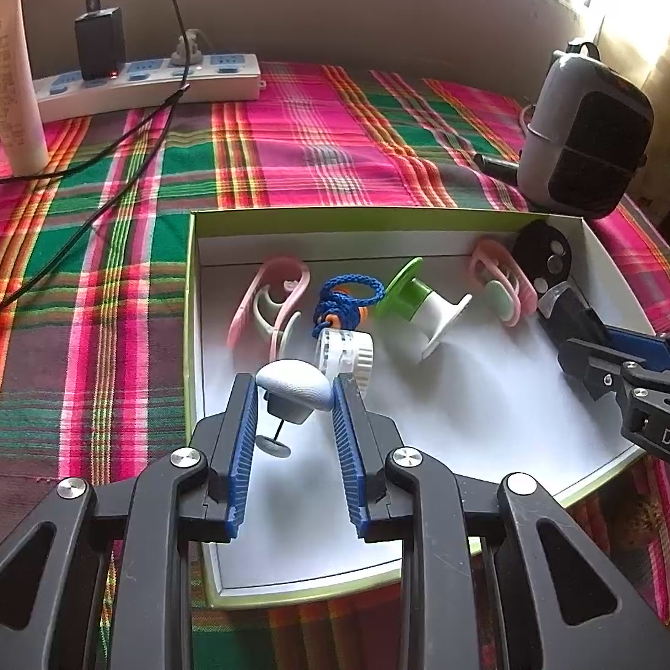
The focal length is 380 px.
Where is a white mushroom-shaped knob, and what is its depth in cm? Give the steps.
Location: (295, 385)
Opposite edges: (266, 401), (325, 377)
Apparent size = √((325 − 266)² + (401 − 377)²) = 64 px
Actual size ≈ 2.0 cm
Distance = focal length × actual size / apparent size = 380 × 2.0 / 64 = 11.9 cm
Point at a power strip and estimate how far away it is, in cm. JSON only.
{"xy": [224, 77], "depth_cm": 29.3}
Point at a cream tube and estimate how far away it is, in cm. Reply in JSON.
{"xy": [18, 110], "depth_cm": 18.6}
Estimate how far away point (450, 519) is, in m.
0.057
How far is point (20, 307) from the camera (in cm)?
15.6
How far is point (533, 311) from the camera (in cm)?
17.5
